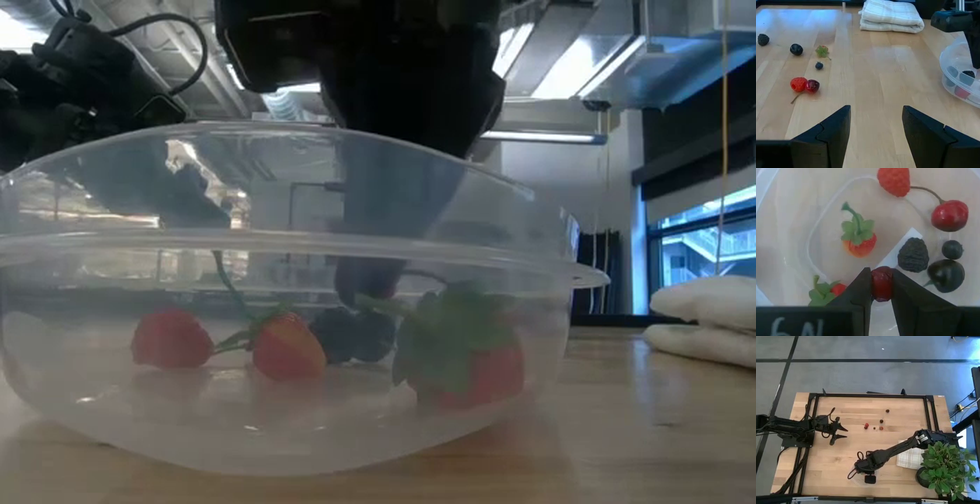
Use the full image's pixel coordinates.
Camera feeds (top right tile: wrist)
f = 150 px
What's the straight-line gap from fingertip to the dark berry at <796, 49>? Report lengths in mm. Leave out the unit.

270

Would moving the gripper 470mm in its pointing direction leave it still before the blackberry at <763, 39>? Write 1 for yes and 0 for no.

0

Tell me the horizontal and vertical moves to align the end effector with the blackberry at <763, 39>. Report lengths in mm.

left 238, up 37

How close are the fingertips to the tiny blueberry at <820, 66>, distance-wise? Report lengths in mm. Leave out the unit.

211

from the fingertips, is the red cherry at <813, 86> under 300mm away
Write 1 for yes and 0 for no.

1

